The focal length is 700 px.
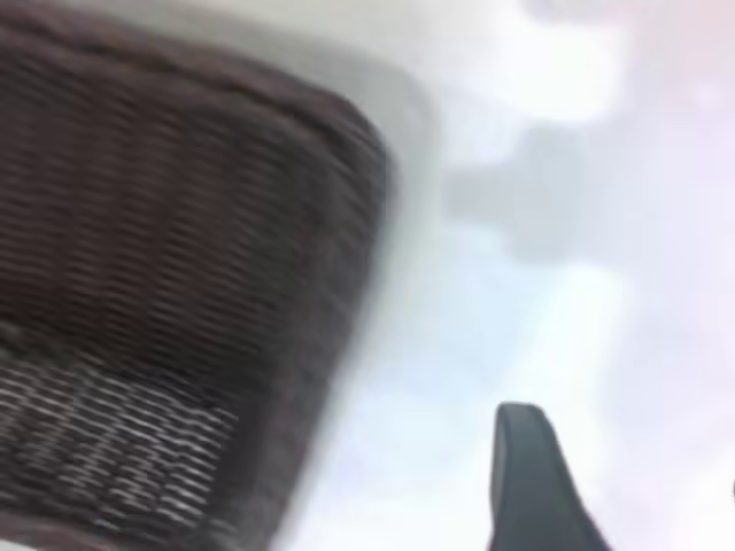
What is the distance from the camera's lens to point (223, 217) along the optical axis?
314 millimetres

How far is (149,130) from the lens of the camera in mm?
308

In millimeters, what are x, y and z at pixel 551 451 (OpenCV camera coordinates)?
(29, 26, 105)

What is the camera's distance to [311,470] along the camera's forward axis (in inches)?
14.16

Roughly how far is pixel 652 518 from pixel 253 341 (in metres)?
0.208

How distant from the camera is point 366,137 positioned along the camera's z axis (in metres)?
0.298

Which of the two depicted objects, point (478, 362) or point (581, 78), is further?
point (478, 362)

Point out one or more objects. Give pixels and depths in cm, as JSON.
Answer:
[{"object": "basket", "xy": [173, 288], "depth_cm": 32.9}]

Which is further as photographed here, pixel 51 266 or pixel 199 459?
pixel 51 266

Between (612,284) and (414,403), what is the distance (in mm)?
107

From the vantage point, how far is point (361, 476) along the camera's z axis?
0.356 meters

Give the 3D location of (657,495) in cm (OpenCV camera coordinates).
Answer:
(13.9, 10.1, 33.2)

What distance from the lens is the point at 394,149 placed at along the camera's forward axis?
0.304 m

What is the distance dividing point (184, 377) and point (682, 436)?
0.764 ft

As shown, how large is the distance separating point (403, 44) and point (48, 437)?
8.89 inches

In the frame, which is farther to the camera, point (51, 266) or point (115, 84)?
point (51, 266)

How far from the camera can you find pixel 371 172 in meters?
0.298

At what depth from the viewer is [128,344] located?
1.124 feet
